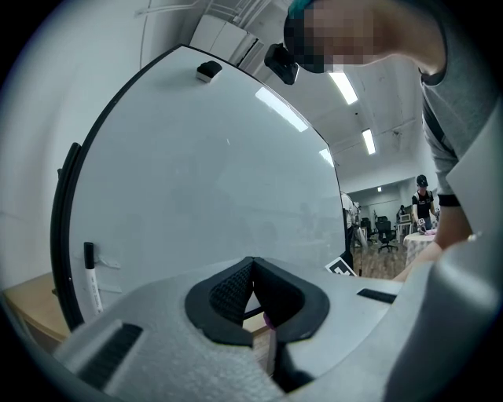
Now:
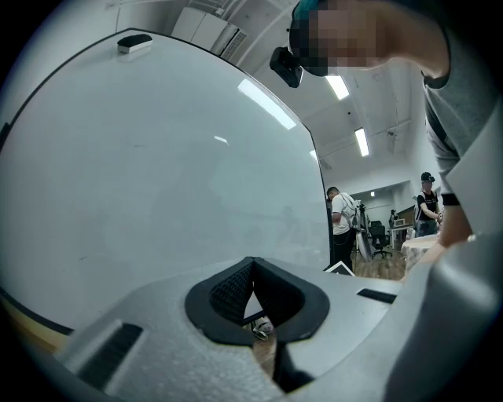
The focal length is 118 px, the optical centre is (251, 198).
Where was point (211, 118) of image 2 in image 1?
[285, 156]
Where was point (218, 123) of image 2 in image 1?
[289, 159]
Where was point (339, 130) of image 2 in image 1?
[346, 130]
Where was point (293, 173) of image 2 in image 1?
[323, 186]
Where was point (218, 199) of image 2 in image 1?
[298, 209]
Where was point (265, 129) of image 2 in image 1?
[307, 155]
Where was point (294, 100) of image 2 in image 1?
[304, 103]
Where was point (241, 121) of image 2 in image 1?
[296, 153]
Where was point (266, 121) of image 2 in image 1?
[306, 148]
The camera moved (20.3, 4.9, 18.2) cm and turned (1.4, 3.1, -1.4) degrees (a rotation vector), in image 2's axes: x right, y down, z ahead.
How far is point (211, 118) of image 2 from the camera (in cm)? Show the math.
Match in image 1: (285, 156)
Lens distortion: too large to triangulate
Depth by eye ≈ 24.5 cm
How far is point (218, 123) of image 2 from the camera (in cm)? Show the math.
Match in image 1: (289, 159)
Lens distortion: too large to triangulate
Depth by eye ≈ 25.4 cm
